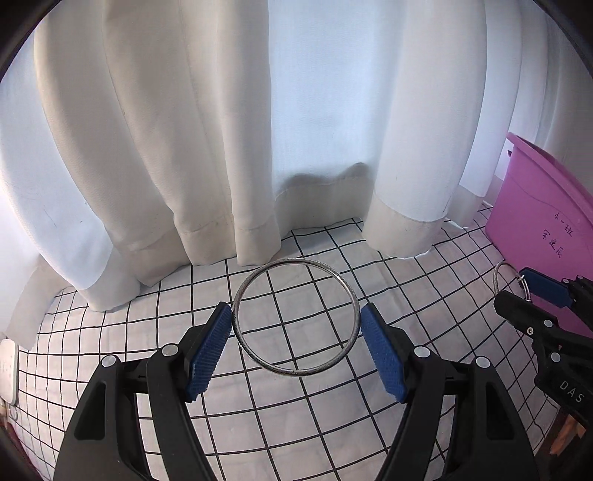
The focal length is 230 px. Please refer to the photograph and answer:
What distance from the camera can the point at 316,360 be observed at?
0.193 meters

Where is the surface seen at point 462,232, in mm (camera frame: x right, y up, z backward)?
(280, 25, -308)

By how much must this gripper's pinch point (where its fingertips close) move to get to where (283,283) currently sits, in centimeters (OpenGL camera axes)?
(-1.4, -0.6, -12.4)

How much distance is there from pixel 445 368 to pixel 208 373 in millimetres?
93

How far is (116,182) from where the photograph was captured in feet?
0.496

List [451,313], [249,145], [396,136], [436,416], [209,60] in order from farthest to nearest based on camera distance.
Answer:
[451,313] > [396,136] > [249,145] > [209,60] > [436,416]

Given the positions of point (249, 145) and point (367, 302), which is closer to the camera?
point (249, 145)

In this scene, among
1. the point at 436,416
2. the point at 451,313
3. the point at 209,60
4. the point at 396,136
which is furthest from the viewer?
the point at 451,313

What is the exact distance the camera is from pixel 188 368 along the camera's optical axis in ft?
0.221

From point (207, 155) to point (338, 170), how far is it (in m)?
0.158

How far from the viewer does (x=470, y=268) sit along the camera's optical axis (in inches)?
10.14

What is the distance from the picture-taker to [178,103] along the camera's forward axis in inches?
5.24

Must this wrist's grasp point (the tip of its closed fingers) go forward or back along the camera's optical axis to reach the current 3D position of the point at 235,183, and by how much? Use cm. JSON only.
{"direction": "forward", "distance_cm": 4.9}

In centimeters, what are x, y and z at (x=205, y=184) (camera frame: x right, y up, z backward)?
(-8.3, 5.7, -19.3)

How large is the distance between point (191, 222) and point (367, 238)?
21.3 centimetres

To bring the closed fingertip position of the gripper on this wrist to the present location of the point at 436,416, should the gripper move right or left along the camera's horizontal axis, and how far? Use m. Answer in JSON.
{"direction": "right", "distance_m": 0.041}

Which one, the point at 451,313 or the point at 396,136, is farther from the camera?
the point at 451,313

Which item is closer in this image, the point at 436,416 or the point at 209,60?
the point at 436,416

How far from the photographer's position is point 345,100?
7.88 inches

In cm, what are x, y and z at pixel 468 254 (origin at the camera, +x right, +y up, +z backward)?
(26.4, -1.2, -27.5)

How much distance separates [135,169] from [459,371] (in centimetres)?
25.7

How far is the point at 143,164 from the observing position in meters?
0.160

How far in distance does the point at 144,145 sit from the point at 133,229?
0.092 metres

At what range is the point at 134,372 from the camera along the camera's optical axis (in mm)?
63

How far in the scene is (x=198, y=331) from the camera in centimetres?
8.7

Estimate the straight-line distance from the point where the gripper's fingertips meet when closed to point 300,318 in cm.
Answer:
10.1

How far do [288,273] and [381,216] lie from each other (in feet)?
0.421
